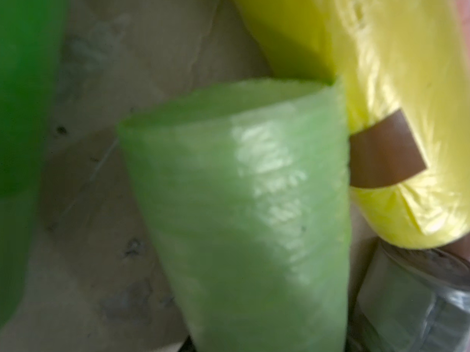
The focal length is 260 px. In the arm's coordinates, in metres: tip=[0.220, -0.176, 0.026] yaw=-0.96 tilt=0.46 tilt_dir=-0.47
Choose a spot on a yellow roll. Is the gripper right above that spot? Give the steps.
Yellow roll: pixel (355, 20)
Where the gripper would land: (273, 326)
Offset right in the image: about 0.007 m
Offset up in the image: about 0.088 m
Image right, in the arm's axes = (cos(yaw), sin(yaw)) = (cos(-0.96), sin(-0.96)) = (0.574, -0.819)
Image up, in the arm's axes = (-sin(yaw), cos(yaw)) = (0.819, 0.574)
Move = offset right * image right + offset up * image up = 0.007 * (0.574, -0.819) + 0.088 * (0.819, 0.574) = (0.076, 0.045) m
Goal = tip + move = (0.220, -0.176) + (0.076, 0.045) = (0.296, -0.131) m
Length of the move = sqrt(0.076^2 + 0.045^2) = 0.088 m
Lined up (within 0.02 m)? 0.088 >= 0.02, so no
